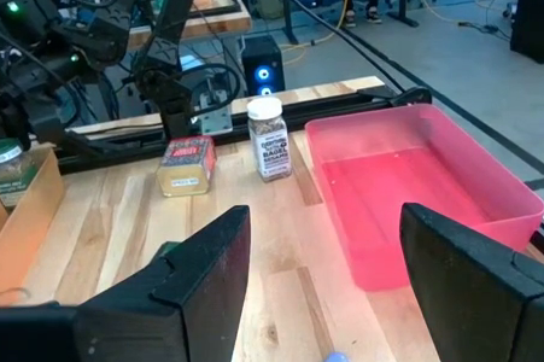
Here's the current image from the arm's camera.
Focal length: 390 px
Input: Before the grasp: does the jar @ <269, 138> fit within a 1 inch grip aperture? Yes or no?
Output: No
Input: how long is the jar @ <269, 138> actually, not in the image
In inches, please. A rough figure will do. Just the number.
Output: 5
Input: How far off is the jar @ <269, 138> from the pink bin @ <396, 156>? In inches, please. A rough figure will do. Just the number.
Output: 8
